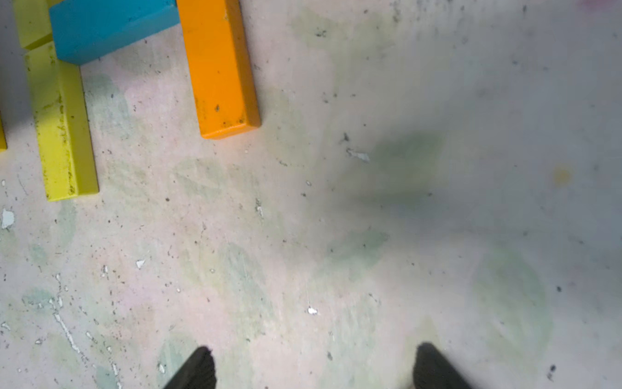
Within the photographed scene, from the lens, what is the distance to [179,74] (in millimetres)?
178

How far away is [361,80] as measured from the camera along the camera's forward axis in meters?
0.147

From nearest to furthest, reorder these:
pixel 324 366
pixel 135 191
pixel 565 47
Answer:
pixel 565 47 → pixel 324 366 → pixel 135 191

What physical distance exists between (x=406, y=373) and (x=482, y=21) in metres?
0.152

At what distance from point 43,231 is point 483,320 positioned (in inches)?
11.23

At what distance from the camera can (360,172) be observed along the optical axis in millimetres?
152

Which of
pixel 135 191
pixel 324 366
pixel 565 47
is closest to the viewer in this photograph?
pixel 565 47

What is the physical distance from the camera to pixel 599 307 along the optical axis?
128 mm

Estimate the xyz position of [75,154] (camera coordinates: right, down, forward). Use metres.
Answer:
(-0.148, -0.024, 0.191)

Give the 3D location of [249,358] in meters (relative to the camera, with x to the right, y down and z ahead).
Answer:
(-0.035, 0.086, 0.180)

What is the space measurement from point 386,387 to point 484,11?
16.7cm

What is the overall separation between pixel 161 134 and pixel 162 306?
0.328ft

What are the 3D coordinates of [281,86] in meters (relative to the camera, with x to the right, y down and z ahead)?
(-0.015, -0.053, 0.160)

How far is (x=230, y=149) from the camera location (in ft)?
0.565

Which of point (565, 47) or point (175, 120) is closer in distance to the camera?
point (565, 47)

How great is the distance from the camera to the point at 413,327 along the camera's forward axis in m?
0.151

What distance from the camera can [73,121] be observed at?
0.192 meters

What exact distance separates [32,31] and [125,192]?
0.111m

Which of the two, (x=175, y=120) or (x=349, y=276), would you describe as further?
(x=175, y=120)

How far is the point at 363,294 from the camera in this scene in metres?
0.157

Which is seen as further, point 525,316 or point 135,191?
point 135,191

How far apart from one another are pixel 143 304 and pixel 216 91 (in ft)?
0.451

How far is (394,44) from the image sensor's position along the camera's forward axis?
141mm
